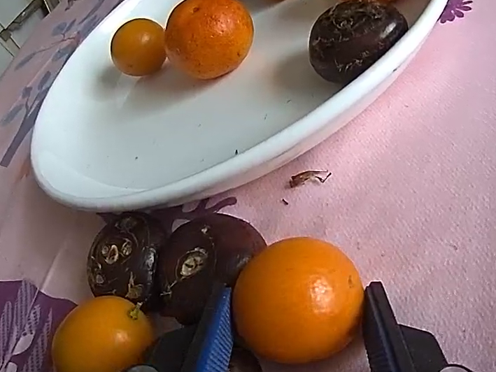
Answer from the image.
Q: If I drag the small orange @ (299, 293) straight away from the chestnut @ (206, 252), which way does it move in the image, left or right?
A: right
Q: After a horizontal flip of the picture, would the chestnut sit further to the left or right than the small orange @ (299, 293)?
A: right
